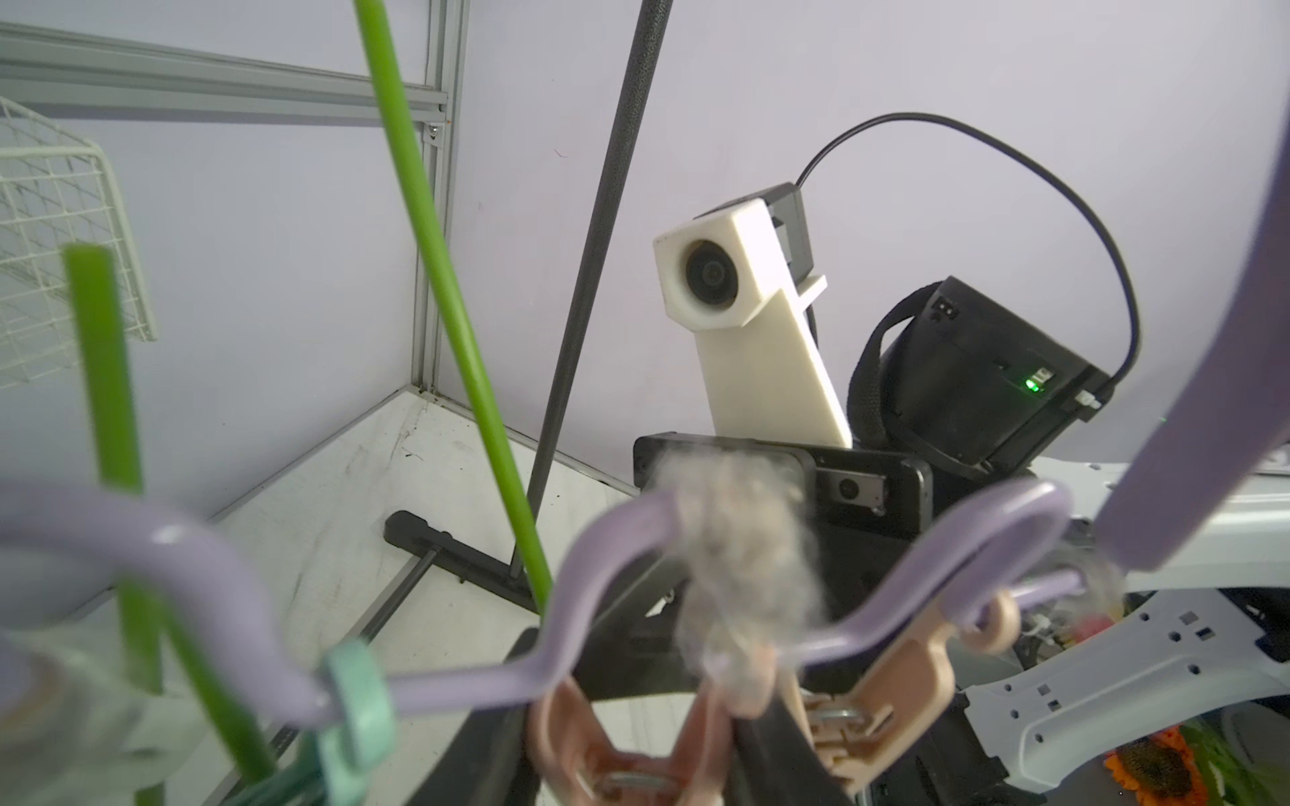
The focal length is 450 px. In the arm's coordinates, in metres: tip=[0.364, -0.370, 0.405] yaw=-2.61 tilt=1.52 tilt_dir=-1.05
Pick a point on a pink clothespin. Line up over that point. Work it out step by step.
Pink clothespin: at (558, 725)
Where the gripper would land: (616, 694)
Offset right in the image ≈ -0.015 m
Offset up in the image ≈ -0.017 m
Image right, in the arm's axes = (cos(yaw), sin(yaw)) = (cos(-2.61), sin(-2.61)) = (-0.862, -0.507)
Image up, in the arm's axes = (-sin(yaw), cos(yaw)) = (0.507, -0.862)
Move = offset right × image right + offset up × image up = -0.015 × (-0.862, -0.507) + (-0.017) × (0.507, -0.862) = (0.004, 0.022) m
Target = tip + move = (0.364, -0.370) + (0.004, 0.022) = (0.368, -0.348) m
Length of the move = √(0.004² + 0.022²) = 0.022 m
Lined up before moving (within 0.02 m)? 0.022 ≥ 0.02, so no
